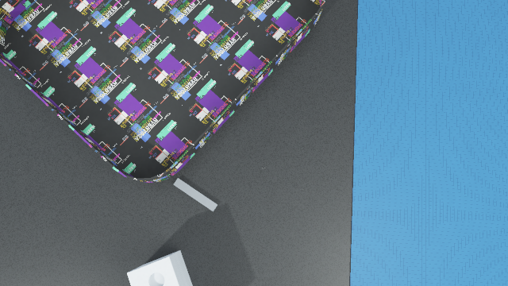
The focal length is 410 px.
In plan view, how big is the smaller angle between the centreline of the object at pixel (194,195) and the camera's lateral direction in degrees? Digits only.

34

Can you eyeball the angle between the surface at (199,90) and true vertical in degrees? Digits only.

90

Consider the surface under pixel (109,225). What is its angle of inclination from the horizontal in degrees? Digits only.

0

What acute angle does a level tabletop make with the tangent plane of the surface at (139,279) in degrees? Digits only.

0

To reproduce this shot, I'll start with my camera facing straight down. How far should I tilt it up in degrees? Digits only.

9

